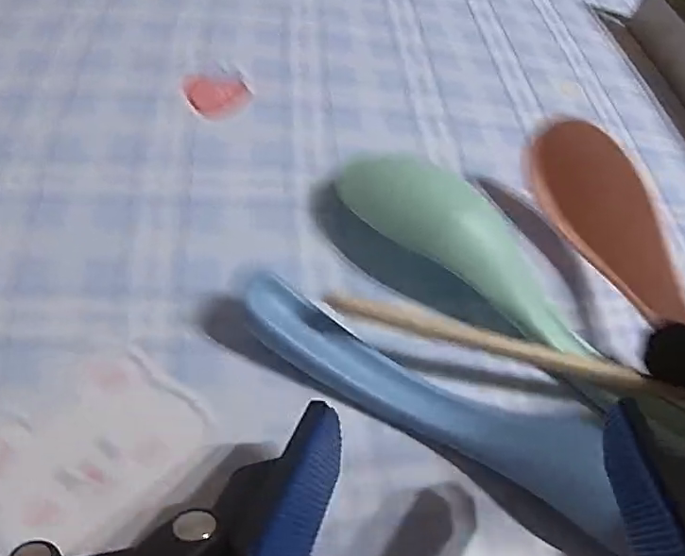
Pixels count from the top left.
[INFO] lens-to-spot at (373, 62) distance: 0.242 metres.
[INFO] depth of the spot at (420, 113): 0.228 metres.
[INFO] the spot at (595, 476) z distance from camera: 0.135 metres.
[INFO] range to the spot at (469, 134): 0.227 metres.
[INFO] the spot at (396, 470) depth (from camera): 0.145 metres.
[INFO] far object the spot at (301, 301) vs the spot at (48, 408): The spot at (301, 301).
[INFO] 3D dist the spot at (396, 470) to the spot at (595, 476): 0.052 metres.
